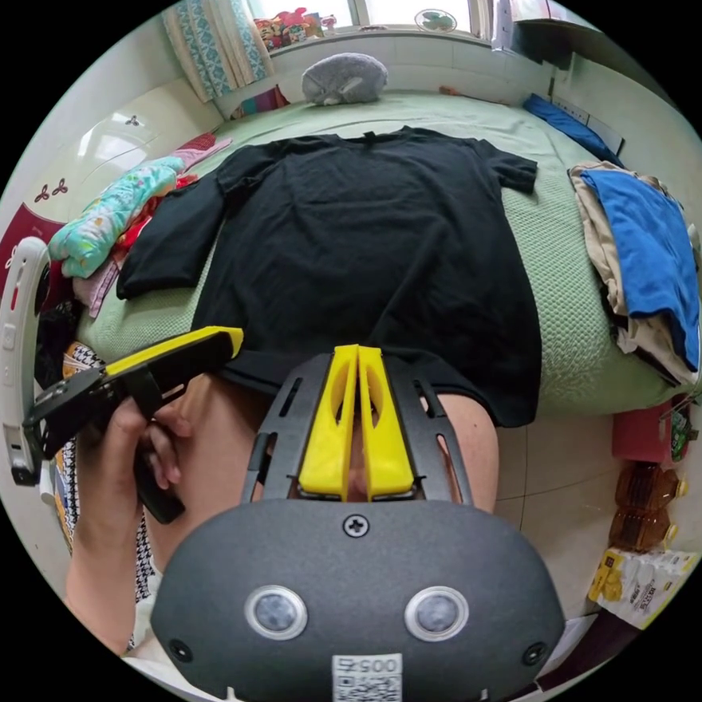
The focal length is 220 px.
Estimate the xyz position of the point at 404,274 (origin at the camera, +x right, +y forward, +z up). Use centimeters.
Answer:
(5.3, 21.0, 7.7)

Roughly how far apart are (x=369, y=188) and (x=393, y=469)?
0.35 meters

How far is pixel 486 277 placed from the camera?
0.627ft

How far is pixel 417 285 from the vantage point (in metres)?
0.20

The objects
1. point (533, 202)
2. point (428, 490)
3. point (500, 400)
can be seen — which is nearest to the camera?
point (428, 490)

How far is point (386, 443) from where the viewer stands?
0.07 metres

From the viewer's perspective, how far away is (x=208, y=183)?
1.144ft

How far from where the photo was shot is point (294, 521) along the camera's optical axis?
44mm

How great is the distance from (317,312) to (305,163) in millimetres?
356

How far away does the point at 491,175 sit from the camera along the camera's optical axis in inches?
9.16

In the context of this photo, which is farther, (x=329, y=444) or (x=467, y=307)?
(x=467, y=307)

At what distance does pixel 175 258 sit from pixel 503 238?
465 mm

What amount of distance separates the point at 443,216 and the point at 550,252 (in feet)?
0.46

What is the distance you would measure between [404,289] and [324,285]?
8.4cm

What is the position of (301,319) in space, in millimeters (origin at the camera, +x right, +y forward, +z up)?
(-50, 225, 32)

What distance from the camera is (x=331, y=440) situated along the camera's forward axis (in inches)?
2.76

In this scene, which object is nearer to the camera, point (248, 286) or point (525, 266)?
point (525, 266)

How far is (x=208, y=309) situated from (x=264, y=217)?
16.3cm

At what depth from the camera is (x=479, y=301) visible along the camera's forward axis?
0.619 feet

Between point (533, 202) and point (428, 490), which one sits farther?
point (533, 202)

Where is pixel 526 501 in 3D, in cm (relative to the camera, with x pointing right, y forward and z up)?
(50.2, 42.5, -43.6)

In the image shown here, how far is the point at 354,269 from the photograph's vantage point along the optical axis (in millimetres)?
226

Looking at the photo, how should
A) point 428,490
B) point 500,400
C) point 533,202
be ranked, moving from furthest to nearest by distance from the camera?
point 533,202 → point 500,400 → point 428,490
